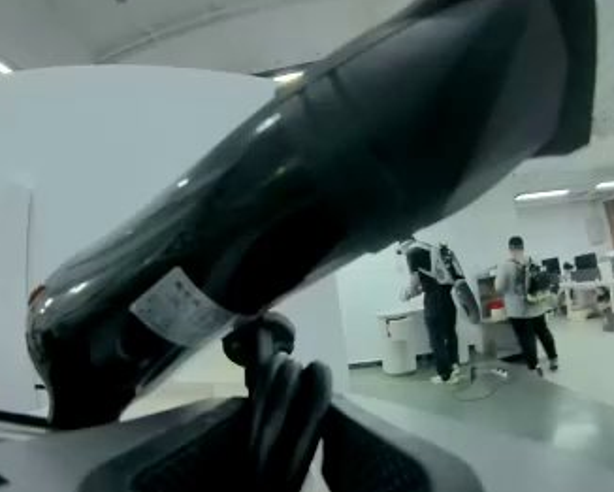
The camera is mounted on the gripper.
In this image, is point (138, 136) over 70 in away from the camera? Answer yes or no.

no

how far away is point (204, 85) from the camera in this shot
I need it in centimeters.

About 132.6 cm from the camera.

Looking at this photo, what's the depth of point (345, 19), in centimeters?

366.8 cm.

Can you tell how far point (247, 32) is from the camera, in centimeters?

Somewhere near 372.1 cm.

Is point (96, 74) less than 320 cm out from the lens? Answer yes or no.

yes

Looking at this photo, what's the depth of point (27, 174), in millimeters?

Maybe 1326 mm.

